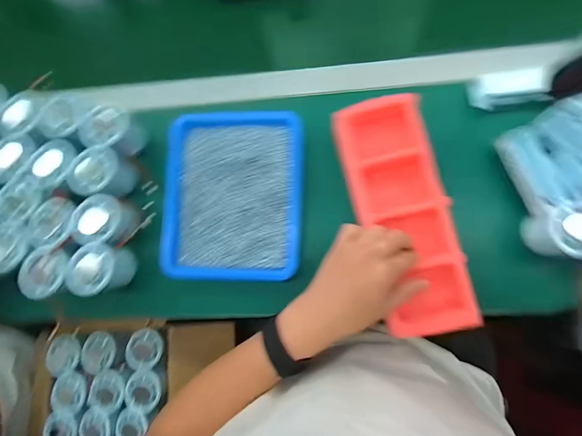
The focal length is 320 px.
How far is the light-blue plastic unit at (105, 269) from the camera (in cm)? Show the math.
Edges: (66, 269), (137, 269)
Physical span ≈ 9.0 cm
Span in the image = 137 - 66 = 71 px
Depth = focal length · physical span / span in the image = 320 · 9.0 / 71 = 40.6 cm
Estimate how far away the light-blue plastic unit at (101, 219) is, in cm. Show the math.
Edges: (71, 219), (140, 219)
Physical span ≈ 8.9 cm
Span in the image = 140 - 71 = 69 px
Depth = focal length · physical span / span in the image = 320 · 8.9 / 69 = 41.3 cm
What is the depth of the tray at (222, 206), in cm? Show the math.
Edges: (234, 112), (233, 280)
Physical span ≈ 22.4 cm
Span in the image = √((234 - 233)² + (280 - 112)²) = 168 px
Depth = focal length · physical span / span in the image = 320 · 22.4 / 168 = 42.7 cm
